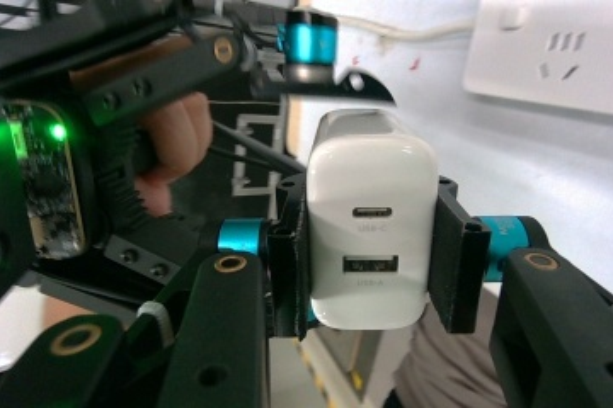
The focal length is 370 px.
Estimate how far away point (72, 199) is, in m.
0.109
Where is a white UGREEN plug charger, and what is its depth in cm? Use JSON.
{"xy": [373, 175], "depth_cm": 9.1}
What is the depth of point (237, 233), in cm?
8.9
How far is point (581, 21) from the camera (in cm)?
17.7
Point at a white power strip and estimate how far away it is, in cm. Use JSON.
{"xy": [581, 55], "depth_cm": 17.8}
